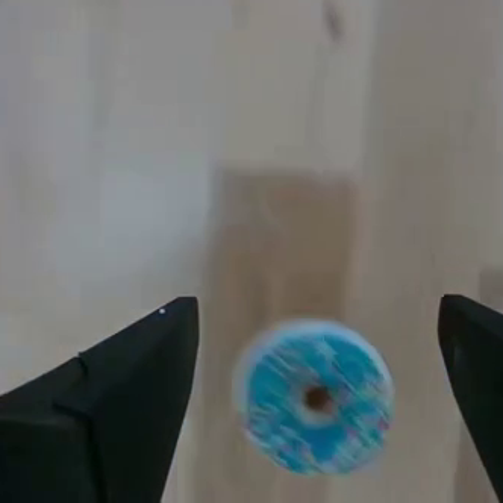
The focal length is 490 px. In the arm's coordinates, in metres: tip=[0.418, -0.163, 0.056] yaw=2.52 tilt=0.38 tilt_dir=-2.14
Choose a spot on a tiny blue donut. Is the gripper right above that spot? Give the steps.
Tiny blue donut: at (315, 397)
Spot straight below the gripper: (312, 297)
Error right in the image ≈ 0.000 m
Error up in the image ≈ -0.029 m
Image right, in the arm's axes = (cos(yaw), sin(yaw)) = (cos(2.52), sin(2.52)) = (-0.813, 0.582)
Image up, in the arm's axes = (-sin(yaw), cos(yaw)) = (-0.582, -0.813)
Move = error right × image right + error up × image up = 0.000 × (-0.813, 0.582) + (-0.029) × (-0.582, -0.813) = (0.017, 0.024) m
Goal = tip + move = (0.418, -0.163) + (0.017, 0.024) = (0.435, -0.139) m
Length of the move = √(0.017² + 0.024²) = 0.029 m
Lined up (within 0.02 m)? 0.029 ≥ 0.02, so no
